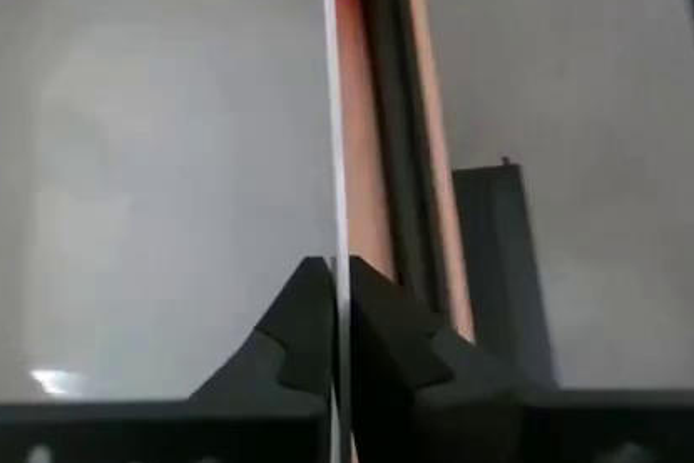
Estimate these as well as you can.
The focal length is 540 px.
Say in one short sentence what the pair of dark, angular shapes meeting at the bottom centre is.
They are the two fingers of the gripper.
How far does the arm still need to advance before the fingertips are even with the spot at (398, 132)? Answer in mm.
147 mm
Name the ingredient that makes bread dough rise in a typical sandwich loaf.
Yeast
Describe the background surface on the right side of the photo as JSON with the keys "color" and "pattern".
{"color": "grey", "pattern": "plain"}
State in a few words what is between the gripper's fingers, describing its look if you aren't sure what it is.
A thin, pale edge of a flat panel
